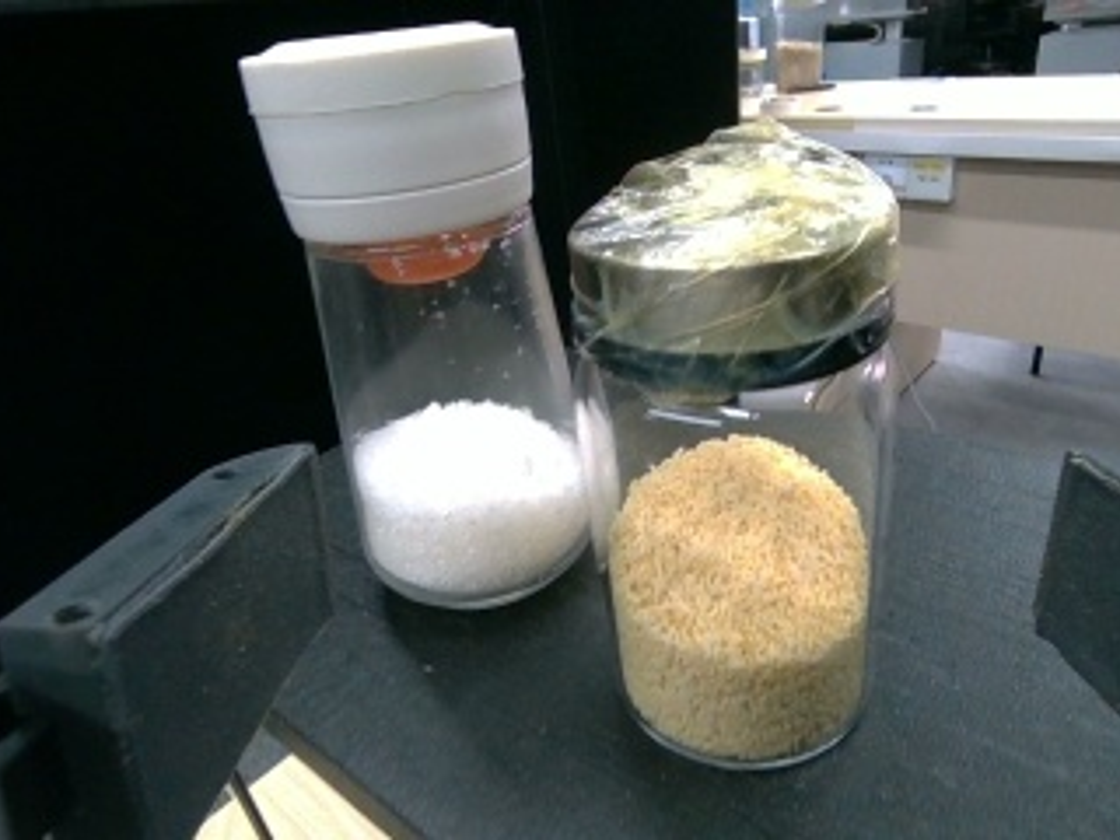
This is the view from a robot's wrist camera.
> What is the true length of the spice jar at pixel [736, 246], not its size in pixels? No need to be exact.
0.12 m
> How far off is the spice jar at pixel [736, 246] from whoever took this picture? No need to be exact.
0.11 m
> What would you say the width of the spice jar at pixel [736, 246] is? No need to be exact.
0.05 m
